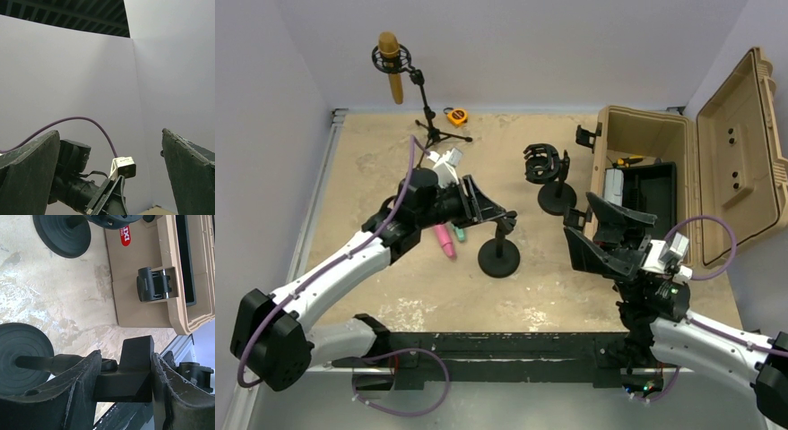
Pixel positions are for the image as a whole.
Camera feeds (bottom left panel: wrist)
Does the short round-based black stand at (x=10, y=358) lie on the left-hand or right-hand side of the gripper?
Left
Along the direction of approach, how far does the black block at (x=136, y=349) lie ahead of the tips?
0.01 m
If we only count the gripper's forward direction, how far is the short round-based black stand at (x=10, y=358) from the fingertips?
0.06 m
